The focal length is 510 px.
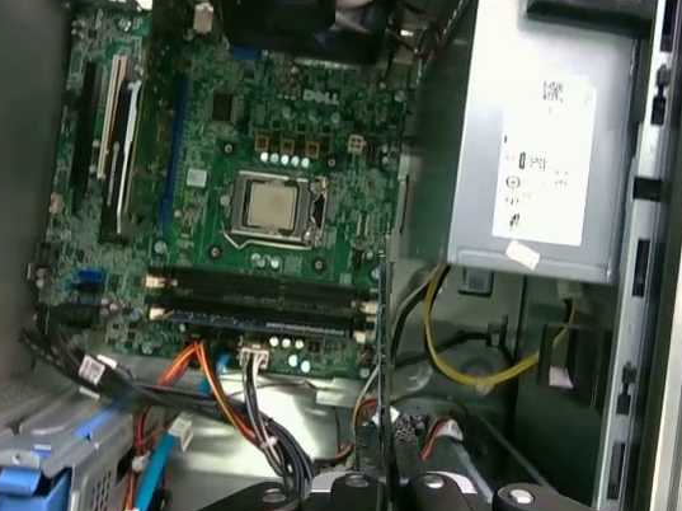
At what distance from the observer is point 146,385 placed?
30.6 centimetres

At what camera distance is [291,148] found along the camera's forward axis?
360mm

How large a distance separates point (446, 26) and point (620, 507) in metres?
0.26

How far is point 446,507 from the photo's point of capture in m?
0.10

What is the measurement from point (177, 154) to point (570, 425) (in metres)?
0.31

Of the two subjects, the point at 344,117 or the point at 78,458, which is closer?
the point at 78,458

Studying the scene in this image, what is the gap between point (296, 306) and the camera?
36.4 centimetres

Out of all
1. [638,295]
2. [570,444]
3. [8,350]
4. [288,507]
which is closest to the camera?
[288,507]

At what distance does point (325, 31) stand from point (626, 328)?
9.00 inches

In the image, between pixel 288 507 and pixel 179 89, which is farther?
pixel 179 89

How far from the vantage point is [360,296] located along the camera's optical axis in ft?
1.17

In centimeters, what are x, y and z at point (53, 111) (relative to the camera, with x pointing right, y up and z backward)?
(-20.2, 10.2, -35.5)

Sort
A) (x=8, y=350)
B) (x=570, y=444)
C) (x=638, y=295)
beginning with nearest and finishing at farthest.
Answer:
(x=638, y=295) < (x=570, y=444) < (x=8, y=350)

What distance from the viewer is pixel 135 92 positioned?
11.55 inches

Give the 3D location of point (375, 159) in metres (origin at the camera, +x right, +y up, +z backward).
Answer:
(0.025, 0.070, -0.369)

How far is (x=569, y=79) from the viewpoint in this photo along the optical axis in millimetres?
231

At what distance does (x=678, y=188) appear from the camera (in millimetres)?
219

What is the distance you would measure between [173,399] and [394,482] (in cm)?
21.6

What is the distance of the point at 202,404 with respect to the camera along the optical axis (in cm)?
31.6

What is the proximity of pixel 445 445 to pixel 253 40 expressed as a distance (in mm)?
276

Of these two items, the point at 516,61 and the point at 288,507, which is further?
the point at 516,61

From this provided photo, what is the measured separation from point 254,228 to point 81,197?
0.12 metres

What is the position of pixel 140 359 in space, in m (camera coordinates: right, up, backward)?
(-0.143, -0.074, -0.363)
